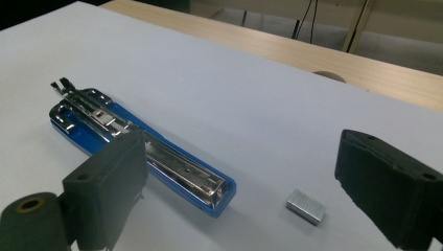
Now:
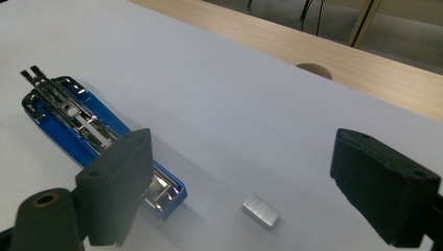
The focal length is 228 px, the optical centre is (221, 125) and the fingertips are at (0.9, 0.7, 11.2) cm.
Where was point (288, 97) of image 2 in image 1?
[311, 100]
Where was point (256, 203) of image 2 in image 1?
[301, 199]
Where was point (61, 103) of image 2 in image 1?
[92, 111]
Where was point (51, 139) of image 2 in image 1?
[81, 148]
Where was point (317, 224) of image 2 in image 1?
[363, 217]
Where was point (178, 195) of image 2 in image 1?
[228, 191]
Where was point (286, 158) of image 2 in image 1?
[321, 156]
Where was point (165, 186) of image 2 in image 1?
[217, 182]
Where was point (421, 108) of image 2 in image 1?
[435, 106]
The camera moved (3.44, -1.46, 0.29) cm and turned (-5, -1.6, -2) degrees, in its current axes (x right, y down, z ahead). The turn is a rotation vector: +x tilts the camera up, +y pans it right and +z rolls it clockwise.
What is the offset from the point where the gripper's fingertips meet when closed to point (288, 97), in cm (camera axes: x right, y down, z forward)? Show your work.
Match in image 1: (311, 100)
Lens distortion: small
Corrected for the turn = (311, 100) rotated by (5, 1.6, 2) degrees = (321, 83)
Disparity in x = 321 - 288 = 33 px
Pixels from centre = 321 - 221 = 100 px
Depth = (focal length * move right - pixels from centre * move ahead) / disparity = (228 * 3.44 - 100 * 0.29) / 33 = (784.32 - 29) / 33 = 755.32 / 33 = 22.9 cm
Right of the camera = (x - centre x) * depth / focal length = (288 - 221) * 22.9 / 228 = 6.7 cm
Down from the camera = (y - centre y) * depth / focal length = (97 - 125) * 22.9 / 228 = -2.8 cm
Offset = (right, down, depth) - fingertips = (6.7, -2.8, 22.9) - (0.9, 0.7, 11.2) = (5.8, -3.5, 11.7) cm
Between the fingers? no
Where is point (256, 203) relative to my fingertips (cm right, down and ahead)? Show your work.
Match in image 1: (301, 199)
Lens distortion: small
Corrected for the turn = (301, 199) rotated by (5, 1.6, 2) degrees = (304, 181)
Disparity in x = 304 - 256 = 48 px
Pixels from centre = 304 - 221 = 83 px
Depth = (focal length * move right - pixels from centre * move ahead) / disparity = (228 * 3.44 - 83 * 0.29) / 48 = (784.32 - 24.07) / 48 = 760.25 / 48 = 15.8 cm
Right of the camera = (x - centre x) * depth / focal length = (256 - 221) * 15.8 / 228 = 2.4 cm
Down from the camera = (y - centre y) * depth / focal length = (203 - 125) * 15.8 / 228 = 5.4 cm
Offset = (right, down, depth) - fingertips = (2.4, 5.4, 15.8) - (0.9, 0.7, 11.2) = (1.5, 4.7, 4.6) cm
Between the fingers? no
